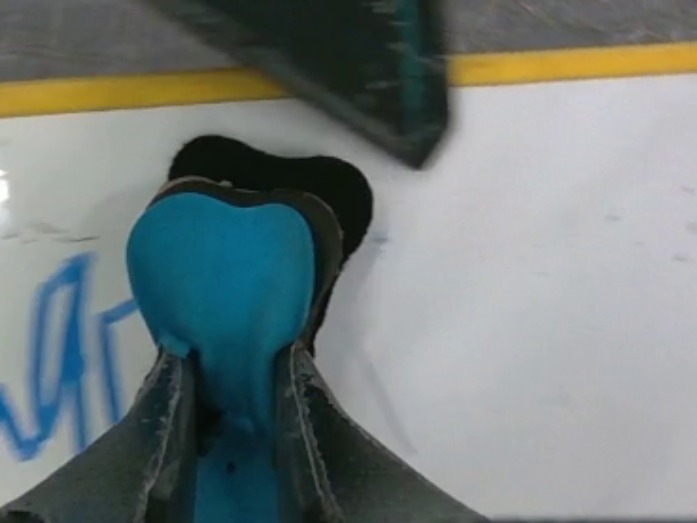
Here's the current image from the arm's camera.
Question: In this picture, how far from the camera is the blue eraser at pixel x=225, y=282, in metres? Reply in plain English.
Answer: The blue eraser at pixel x=225, y=282 sits about 0.135 m away.

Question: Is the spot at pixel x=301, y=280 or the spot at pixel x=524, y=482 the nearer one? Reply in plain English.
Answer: The nearer one is the spot at pixel x=301, y=280.

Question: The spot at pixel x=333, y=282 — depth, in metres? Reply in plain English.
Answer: It's 0.150 m away.

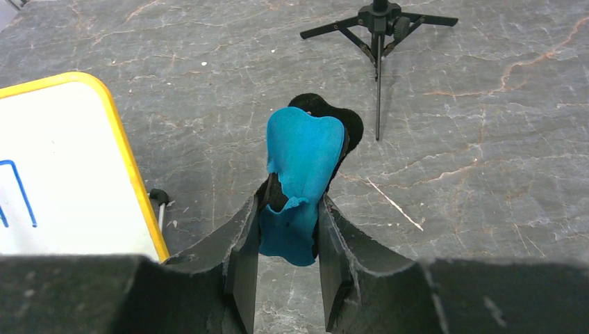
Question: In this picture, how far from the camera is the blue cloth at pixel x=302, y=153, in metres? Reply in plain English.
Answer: The blue cloth at pixel x=302, y=153 sits about 0.127 m away.

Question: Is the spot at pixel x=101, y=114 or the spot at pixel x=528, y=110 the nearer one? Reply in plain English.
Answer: The nearer one is the spot at pixel x=101, y=114.

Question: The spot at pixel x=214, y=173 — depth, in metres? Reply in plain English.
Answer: It's 0.329 m away.

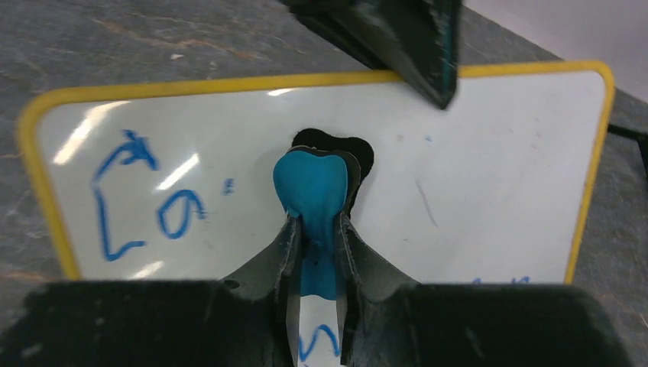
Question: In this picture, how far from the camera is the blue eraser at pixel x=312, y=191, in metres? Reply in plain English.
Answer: The blue eraser at pixel x=312, y=191 sits about 0.136 m away.

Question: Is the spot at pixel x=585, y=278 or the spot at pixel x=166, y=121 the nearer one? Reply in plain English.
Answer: The nearer one is the spot at pixel x=166, y=121.

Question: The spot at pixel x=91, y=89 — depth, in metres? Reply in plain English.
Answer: It's 0.132 m away.

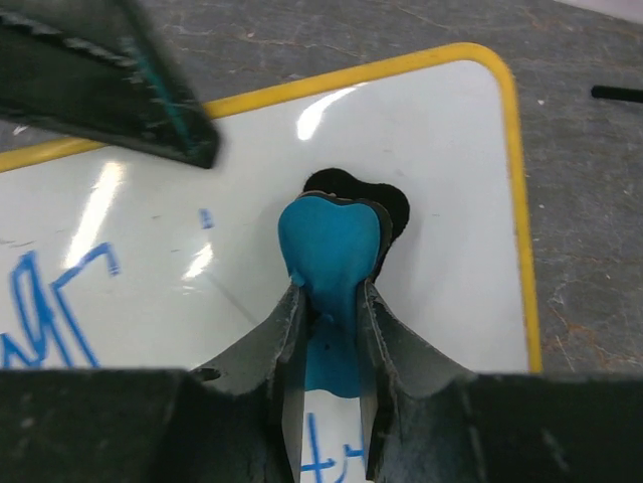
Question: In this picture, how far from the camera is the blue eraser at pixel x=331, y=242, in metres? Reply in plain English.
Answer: The blue eraser at pixel x=331, y=242 sits about 0.136 m away.

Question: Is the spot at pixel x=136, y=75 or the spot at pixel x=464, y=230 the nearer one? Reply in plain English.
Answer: The nearer one is the spot at pixel x=136, y=75.

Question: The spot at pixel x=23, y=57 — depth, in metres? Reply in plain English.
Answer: It's 0.113 m away.

